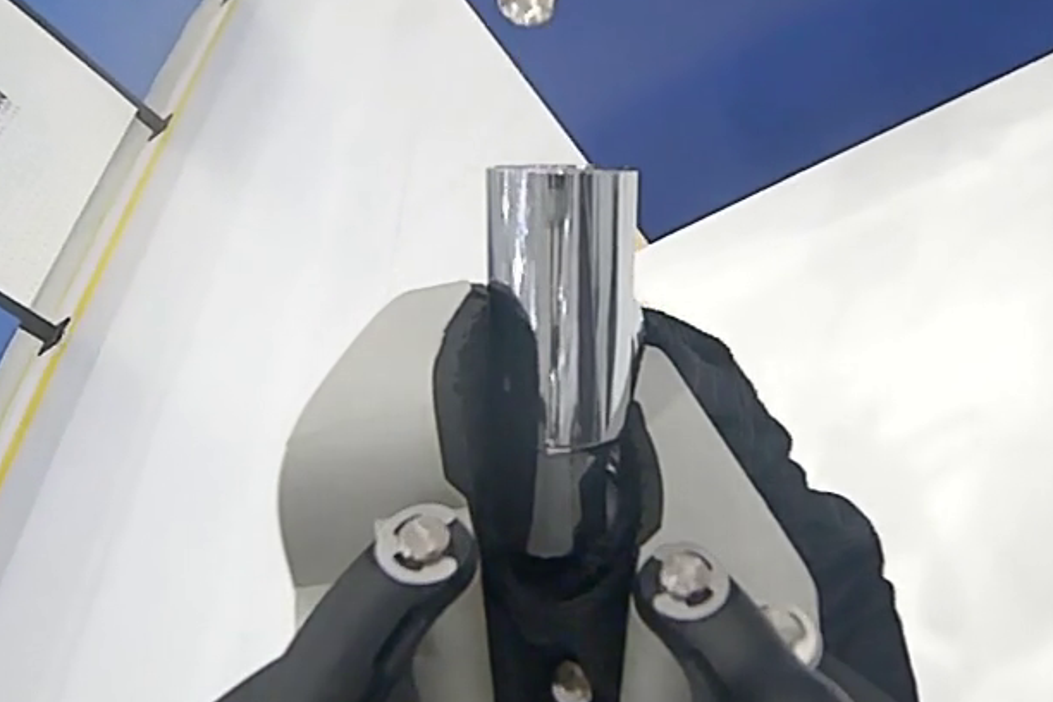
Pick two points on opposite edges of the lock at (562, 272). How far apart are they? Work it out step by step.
Real span ≈ 3.8 cm
Edges: (560, 166), (567, 453)
Apparent span = √((567 - 560)² + (453 - 166)²) = 287 px
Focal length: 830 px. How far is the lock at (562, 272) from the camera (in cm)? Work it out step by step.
Depth = focal length · real span / apparent span = 830 · 3.8 / 287 = 11.0 cm
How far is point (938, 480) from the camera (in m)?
0.38
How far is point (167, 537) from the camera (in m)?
1.93
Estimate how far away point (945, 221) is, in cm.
45.9
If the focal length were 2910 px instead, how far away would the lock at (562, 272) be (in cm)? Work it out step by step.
Depth = focal length · real span / apparent span = 2910 · 3.8 / 287 = 38.5 cm
